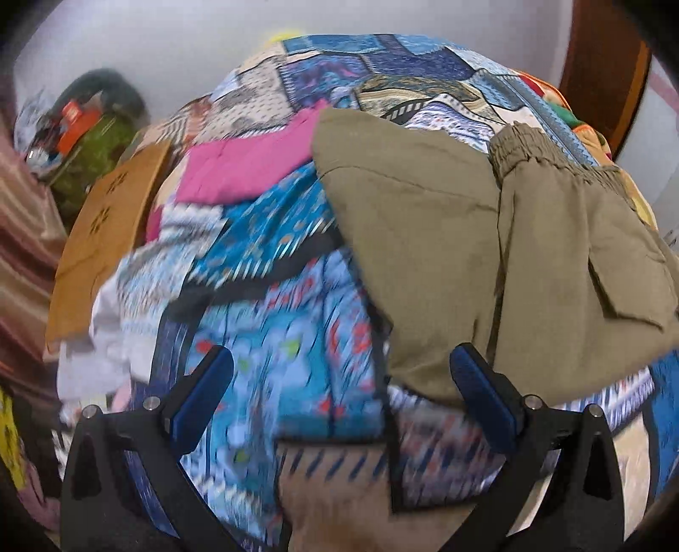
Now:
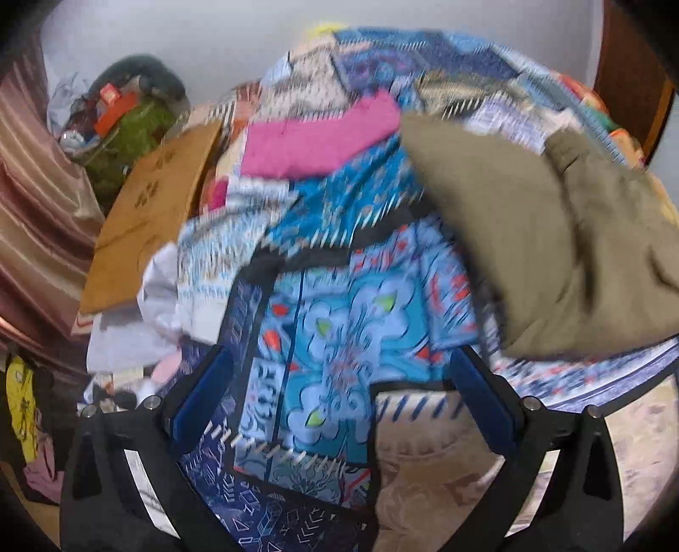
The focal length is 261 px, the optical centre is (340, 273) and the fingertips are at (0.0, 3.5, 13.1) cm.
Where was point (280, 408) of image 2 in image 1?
[208, 445]
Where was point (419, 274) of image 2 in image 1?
[322, 318]
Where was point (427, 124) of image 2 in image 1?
[341, 126]
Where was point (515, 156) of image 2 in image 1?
[446, 160]
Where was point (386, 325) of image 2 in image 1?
[288, 373]
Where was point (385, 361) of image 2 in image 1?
[283, 412]
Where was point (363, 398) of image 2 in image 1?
[269, 446]
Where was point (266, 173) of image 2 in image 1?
[199, 199]
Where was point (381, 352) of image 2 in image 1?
[280, 403]
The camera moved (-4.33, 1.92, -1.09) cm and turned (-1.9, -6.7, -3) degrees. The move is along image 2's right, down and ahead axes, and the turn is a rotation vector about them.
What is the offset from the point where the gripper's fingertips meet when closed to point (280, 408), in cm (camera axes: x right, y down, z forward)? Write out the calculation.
Match in image 1: (208, 445)
Lens distortion: too large to triangulate
Estimated depth ≈ 17.4 cm
Right of the camera ≈ -4.5 cm
Down from the camera ≈ 10.2 cm
From the fingertips = (right, down, depth) − fingertips = (-4.5, 10.2, 17.4) − (0.0, 3.5, 13.1) = (-4.5, 6.7, 4.3) cm
Between the fingers? no
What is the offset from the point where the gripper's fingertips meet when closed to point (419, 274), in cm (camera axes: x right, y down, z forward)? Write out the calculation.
Match in image 1: (322, 318)
Lens distortion: small
Without the rotation = (322, 318) rotated by (1.9, 6.7, 3) degrees = (350, 309)
Parallax in x = 350 − 419 = -69 px
Pixels from centre = 350 − 340 = 10 px
Depth = (focal length × move right − pixels from centre × move ahead) / parallax = (261 × (-4.33) − 10 × (-1.09)) / (-69) = (-1130.13 − (-10.9)) / (-69) = -1119.23 / (-69) = 16.2 cm
Right of the camera ≈ 5.1 cm
Down from the camera ≈ 0.1 cm
From the fingertips = (right, down, depth) − fingertips = (5.1, 0.1, 16.2) − (0.0, 3.5, 13.1) = (5.1, -3.4, 3.1) cm
Between the fingers? no
